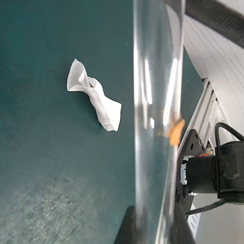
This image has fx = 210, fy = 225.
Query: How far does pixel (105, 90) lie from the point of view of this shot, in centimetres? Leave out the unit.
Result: 30.2
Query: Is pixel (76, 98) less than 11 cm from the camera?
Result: no
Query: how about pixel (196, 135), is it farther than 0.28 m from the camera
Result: yes
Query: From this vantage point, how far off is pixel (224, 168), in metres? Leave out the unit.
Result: 0.311
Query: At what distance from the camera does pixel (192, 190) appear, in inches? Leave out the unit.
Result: 14.8
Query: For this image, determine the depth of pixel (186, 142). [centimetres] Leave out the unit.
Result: 42.9
